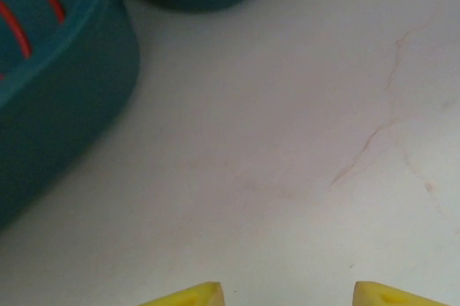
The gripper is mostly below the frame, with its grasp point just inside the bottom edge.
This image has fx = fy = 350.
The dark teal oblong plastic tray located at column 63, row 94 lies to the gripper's left.
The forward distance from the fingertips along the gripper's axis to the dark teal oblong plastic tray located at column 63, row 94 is 3.0 cm.
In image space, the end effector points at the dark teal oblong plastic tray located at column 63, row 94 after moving up.
